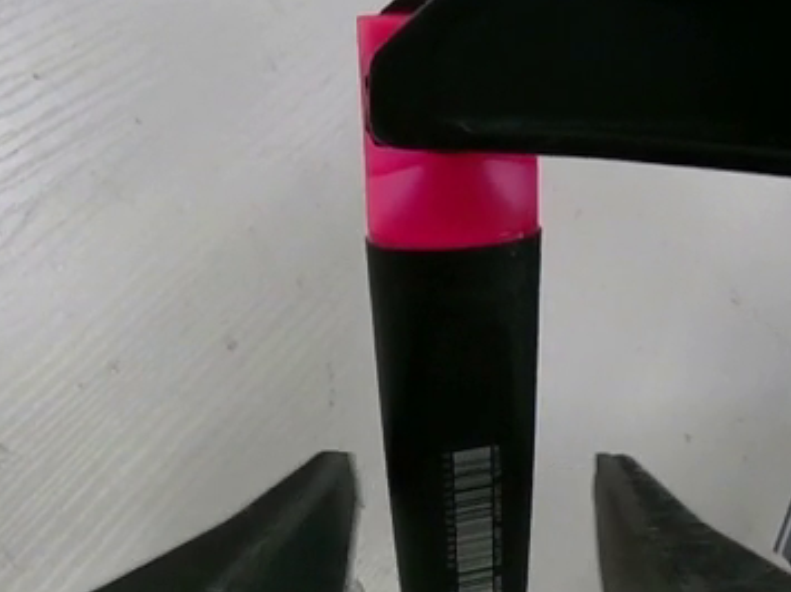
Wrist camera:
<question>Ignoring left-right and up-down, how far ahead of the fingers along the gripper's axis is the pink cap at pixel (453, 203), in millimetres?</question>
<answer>16</answer>
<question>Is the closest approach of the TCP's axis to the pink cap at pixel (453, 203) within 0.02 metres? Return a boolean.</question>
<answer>false</answer>
